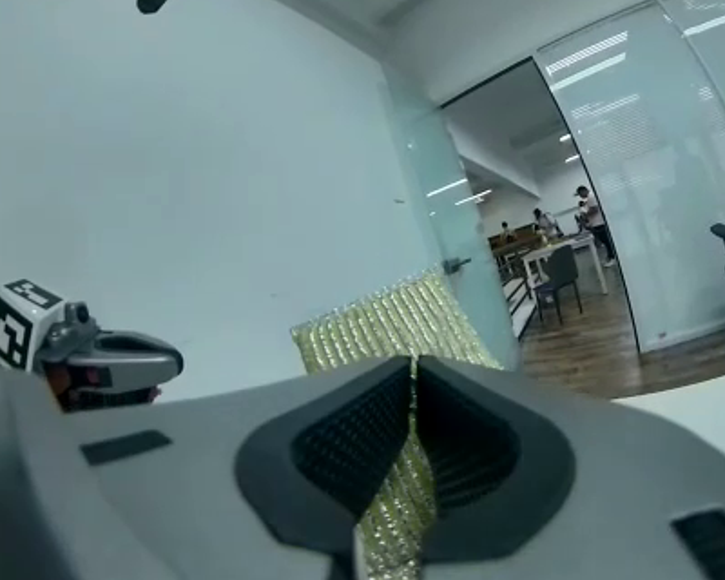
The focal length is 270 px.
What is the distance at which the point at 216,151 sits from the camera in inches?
29.77

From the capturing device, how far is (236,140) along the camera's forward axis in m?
0.805

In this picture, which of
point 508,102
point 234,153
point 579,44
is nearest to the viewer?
point 234,153

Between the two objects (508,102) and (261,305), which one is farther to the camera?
(508,102)

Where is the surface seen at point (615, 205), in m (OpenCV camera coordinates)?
(1.611, -0.466, 1.232)

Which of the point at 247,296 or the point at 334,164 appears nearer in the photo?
the point at 247,296

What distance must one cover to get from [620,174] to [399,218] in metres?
1.492

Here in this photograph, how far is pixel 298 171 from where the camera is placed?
96.3cm

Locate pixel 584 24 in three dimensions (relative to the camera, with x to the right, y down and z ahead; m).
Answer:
(1.475, -1.776, 0.899)

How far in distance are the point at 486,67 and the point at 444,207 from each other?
122.3cm

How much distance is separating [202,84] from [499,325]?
2.046 m

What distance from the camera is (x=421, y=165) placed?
5.190ft

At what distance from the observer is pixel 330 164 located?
1081 millimetres

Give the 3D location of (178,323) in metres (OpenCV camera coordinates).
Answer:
(-0.451, 0.097, 0.650)

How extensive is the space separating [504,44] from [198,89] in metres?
2.104

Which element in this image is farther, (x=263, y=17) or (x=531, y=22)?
(x=531, y=22)

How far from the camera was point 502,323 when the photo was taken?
5.928 ft

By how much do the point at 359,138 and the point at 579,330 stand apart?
2.483 m

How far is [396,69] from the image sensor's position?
5.496ft

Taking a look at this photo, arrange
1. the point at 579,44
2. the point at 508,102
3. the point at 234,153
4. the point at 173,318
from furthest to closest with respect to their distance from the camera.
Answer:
the point at 508,102 → the point at 579,44 → the point at 234,153 → the point at 173,318

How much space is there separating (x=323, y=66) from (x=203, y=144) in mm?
873

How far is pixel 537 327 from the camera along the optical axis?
2.596m

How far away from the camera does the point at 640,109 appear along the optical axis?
913 millimetres
